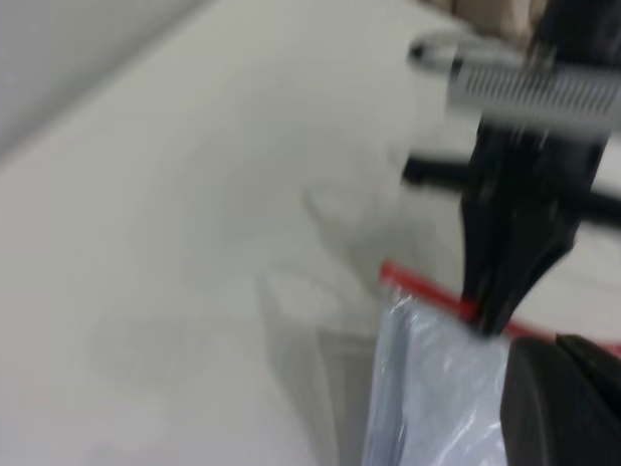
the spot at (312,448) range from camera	33.7 centimetres
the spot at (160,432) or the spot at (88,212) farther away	the spot at (88,212)
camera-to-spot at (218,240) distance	41.0 centimetres
